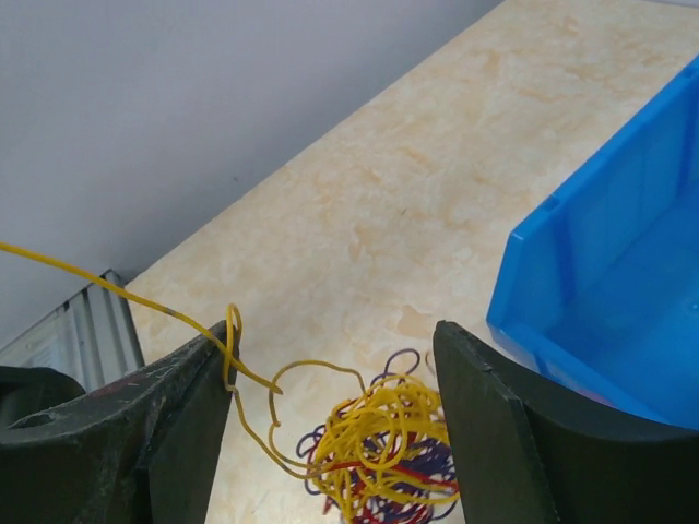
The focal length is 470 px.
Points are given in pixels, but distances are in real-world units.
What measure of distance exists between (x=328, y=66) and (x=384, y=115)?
0.109 m

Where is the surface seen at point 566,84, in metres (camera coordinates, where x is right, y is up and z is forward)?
(0.236, 0.193, 0.511)

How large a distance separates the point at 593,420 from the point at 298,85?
62.7 cm

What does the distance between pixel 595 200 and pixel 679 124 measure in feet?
0.292

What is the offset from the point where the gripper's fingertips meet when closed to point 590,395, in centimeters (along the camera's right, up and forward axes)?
(14.2, -5.6, 12.1)

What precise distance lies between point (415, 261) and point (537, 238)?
17.2 cm

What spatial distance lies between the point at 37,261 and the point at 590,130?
2.157 ft

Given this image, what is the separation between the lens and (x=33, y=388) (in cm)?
33.9

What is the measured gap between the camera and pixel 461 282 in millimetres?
411

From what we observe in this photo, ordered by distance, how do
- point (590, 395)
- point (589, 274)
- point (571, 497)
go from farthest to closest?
point (589, 274) → point (590, 395) → point (571, 497)

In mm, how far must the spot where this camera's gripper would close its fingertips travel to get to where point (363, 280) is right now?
310

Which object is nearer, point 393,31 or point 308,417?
point 308,417

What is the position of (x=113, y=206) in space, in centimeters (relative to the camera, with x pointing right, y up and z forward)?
(-30.2, 7.0, 60.2)

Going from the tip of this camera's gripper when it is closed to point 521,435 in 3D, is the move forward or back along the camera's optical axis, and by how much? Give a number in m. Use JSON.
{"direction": "back", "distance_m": 0.070}

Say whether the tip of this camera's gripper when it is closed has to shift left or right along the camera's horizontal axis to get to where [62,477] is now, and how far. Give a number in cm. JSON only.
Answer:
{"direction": "left", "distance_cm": 3.1}

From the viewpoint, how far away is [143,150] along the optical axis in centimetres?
58.3

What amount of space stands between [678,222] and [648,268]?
1.94 inches

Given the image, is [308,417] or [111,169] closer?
[308,417]

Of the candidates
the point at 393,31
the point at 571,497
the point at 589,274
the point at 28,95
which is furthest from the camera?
the point at 393,31

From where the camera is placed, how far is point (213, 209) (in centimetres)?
66.9

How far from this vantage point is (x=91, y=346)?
561 mm

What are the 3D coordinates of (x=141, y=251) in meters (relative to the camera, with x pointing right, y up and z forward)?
(-0.288, 0.014, 0.652)

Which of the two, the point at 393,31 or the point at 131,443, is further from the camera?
the point at 393,31

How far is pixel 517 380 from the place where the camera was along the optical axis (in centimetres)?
9.4

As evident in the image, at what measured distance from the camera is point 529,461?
7.5 cm

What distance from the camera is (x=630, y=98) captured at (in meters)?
0.463

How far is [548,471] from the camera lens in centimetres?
6.9
